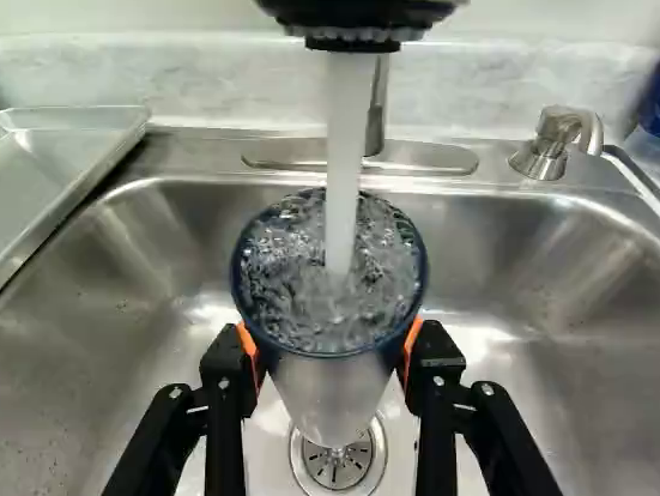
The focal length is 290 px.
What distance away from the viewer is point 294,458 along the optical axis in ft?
1.04

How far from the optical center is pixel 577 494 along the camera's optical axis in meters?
0.27

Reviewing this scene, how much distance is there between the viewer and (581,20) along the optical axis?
0.31m

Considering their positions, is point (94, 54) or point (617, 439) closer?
point (617, 439)

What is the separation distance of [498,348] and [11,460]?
50.7cm

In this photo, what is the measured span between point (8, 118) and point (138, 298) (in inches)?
11.97

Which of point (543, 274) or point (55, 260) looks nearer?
point (55, 260)

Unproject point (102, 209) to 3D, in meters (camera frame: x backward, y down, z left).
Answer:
(-0.285, -0.039, 0.228)

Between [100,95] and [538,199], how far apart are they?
0.54 meters

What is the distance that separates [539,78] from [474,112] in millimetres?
70

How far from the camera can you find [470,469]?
305 millimetres

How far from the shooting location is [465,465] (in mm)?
307

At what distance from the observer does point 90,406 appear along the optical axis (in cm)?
27.6

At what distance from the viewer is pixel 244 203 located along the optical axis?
0.32 metres

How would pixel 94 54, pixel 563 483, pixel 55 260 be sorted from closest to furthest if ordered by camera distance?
pixel 55 260, pixel 563 483, pixel 94 54

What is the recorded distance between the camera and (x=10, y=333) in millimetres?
211

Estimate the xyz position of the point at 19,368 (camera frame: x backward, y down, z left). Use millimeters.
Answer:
(-220, 98, 251)

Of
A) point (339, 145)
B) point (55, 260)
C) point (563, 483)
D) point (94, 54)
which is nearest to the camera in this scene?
point (339, 145)

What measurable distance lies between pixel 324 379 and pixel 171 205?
1.003ft

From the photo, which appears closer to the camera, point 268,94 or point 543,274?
point 543,274

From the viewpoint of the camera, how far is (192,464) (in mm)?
307

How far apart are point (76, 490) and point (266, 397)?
0.20m

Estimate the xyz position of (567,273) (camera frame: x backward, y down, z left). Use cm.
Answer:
(-30.7, 2.8, -25.5)
